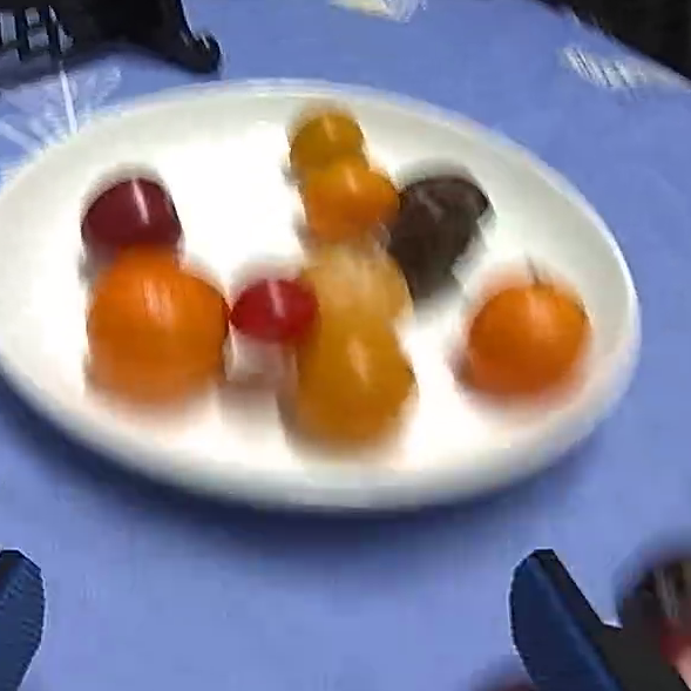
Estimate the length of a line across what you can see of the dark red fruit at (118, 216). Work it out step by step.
True size ~ 3.6 cm
Endpoints: (82, 221), (175, 209)
Size in the image = sqrt((175 - 82)**2 + (221 - 209)**2) = 94 px
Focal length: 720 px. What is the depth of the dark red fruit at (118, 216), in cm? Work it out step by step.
Distance = focal length * true size / size in the image = 720 * 3.6 / 94 = 27.6 cm
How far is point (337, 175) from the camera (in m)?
0.295
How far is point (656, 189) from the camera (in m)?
0.391
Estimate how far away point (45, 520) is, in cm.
20.9
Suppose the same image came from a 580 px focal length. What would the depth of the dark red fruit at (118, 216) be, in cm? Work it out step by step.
Distance = focal length * true size / size in the image = 580 * 3.6 / 94 = 22.2 cm
